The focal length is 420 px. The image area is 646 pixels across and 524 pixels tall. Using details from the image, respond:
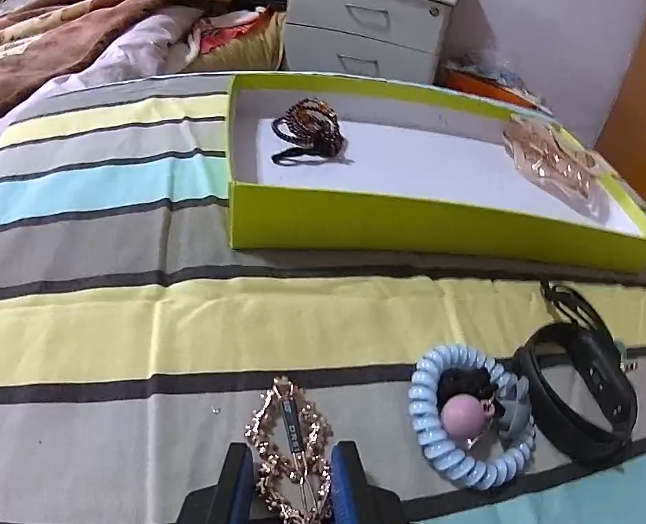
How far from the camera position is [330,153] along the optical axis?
0.249 m

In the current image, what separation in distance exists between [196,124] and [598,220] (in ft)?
0.985

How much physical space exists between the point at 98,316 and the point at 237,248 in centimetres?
6.6

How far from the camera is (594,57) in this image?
110.1 cm

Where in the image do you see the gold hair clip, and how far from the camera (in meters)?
[291,458], 0.119 meters

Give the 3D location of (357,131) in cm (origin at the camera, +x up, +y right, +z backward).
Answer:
(9.3, 2.5, -28.6)

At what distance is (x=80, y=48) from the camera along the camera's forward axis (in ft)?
1.959

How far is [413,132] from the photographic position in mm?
302

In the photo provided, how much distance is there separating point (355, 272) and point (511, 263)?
0.091 meters

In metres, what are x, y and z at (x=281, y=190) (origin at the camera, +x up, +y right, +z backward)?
(0.029, -0.016, -0.164)

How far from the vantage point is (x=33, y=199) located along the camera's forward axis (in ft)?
0.648

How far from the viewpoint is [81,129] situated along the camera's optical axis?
26.1cm

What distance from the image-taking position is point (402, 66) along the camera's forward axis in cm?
95.5

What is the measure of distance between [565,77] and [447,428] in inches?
59.52

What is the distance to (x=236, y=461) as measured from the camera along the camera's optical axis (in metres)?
0.099

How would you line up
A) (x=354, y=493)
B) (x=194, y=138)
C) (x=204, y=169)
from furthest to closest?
1. (x=194, y=138)
2. (x=204, y=169)
3. (x=354, y=493)

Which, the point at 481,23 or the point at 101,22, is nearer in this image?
the point at 101,22

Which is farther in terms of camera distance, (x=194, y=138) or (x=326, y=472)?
(x=194, y=138)
